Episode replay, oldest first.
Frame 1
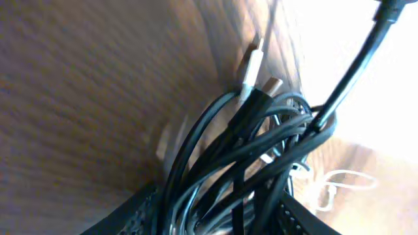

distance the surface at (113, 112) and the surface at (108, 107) Around 0.3 cm, point to point.
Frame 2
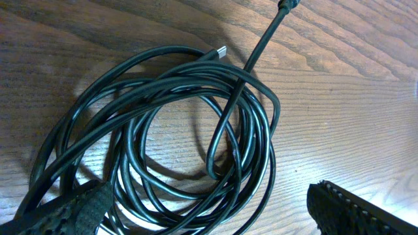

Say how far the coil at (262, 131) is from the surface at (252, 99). Estimated: 2.6 cm.
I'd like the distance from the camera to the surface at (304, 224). Roughly 25.2 cm from the viewpoint.
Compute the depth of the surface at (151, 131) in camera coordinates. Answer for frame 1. The camera is 8.7 cm from the surface at (151, 131).
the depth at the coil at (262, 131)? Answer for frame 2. Around 14.8 cm.
